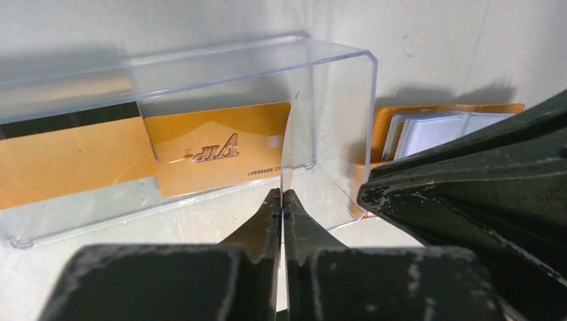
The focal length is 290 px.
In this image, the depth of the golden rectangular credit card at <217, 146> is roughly 0.176 m.
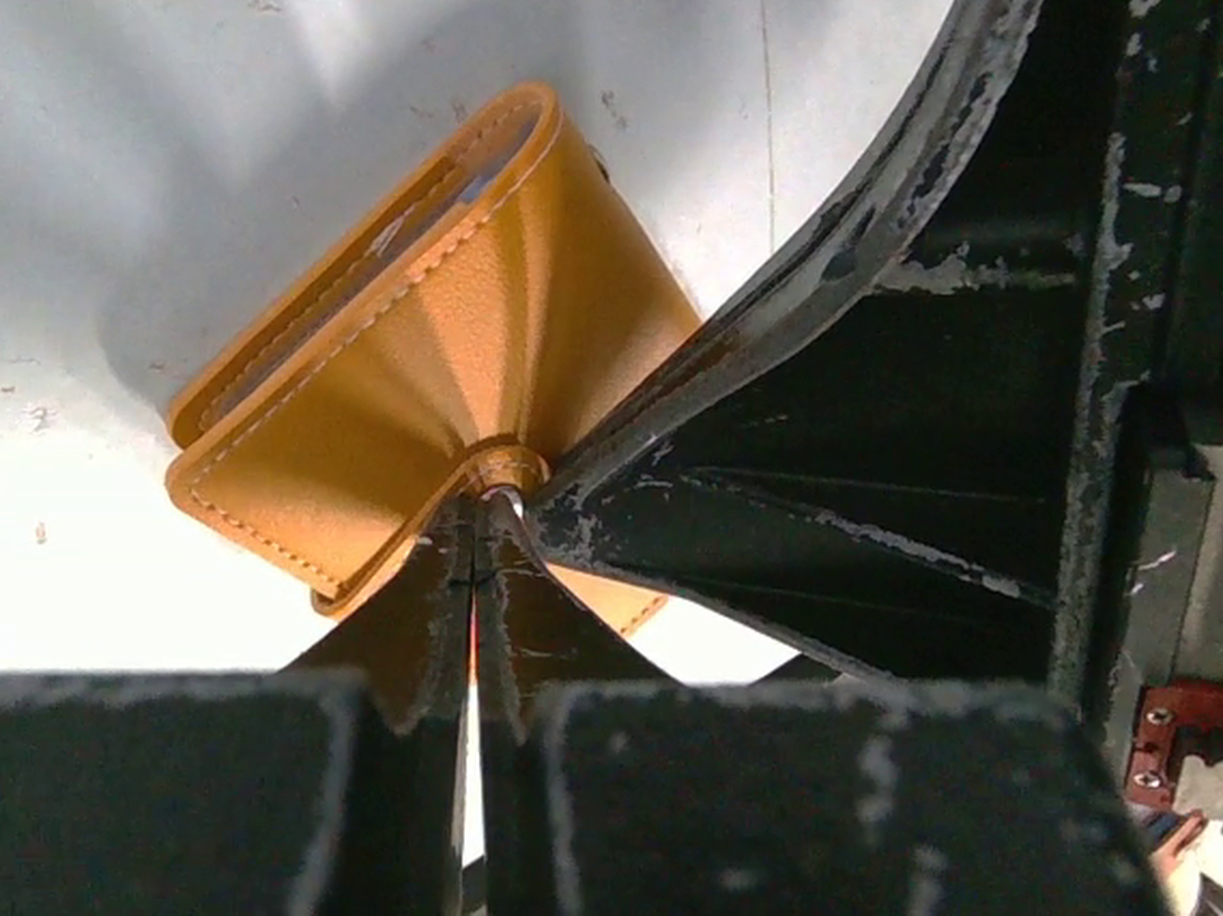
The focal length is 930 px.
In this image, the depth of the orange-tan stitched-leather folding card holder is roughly 0.135 m.
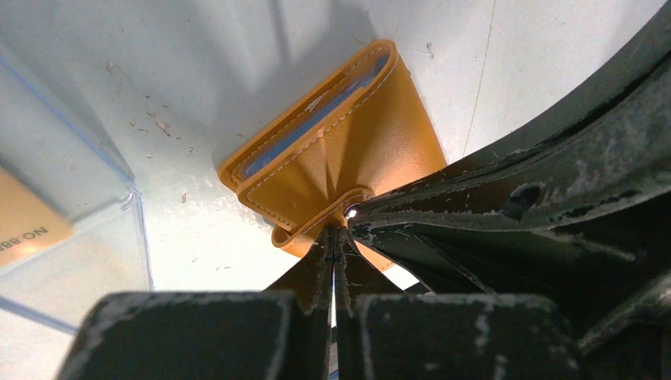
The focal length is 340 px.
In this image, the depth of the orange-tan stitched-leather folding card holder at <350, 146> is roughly 0.122 m.
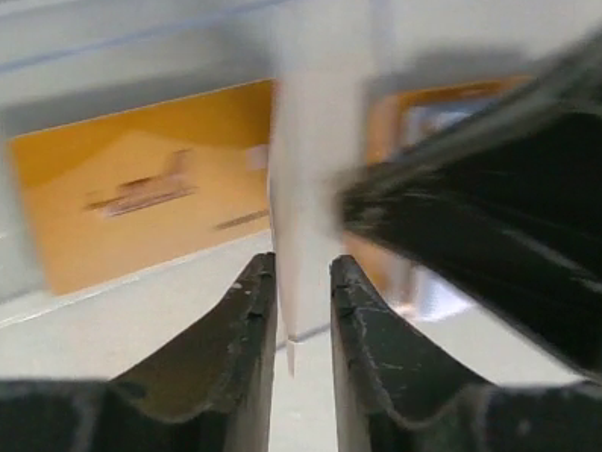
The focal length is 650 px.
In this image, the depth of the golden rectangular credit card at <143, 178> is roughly 0.206 m.
